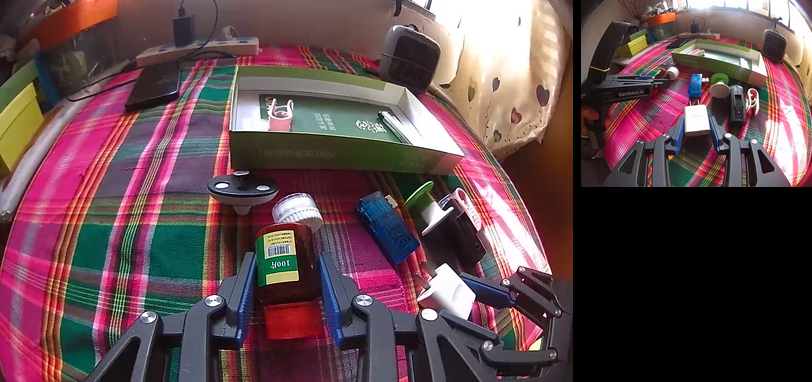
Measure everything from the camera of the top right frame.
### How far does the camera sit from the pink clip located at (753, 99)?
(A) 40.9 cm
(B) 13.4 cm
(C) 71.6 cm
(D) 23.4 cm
(B) 13.4 cm

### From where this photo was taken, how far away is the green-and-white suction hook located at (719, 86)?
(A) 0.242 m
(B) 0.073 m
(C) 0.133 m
(C) 0.133 m

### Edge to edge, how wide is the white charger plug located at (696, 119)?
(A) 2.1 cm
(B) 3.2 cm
(B) 3.2 cm

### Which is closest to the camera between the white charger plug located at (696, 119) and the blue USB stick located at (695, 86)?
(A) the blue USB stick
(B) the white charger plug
(B) the white charger plug

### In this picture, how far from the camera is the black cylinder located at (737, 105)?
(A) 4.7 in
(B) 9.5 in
(A) 4.7 in

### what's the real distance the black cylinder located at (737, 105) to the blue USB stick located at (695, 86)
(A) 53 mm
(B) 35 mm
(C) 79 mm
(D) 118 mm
(C) 79 mm

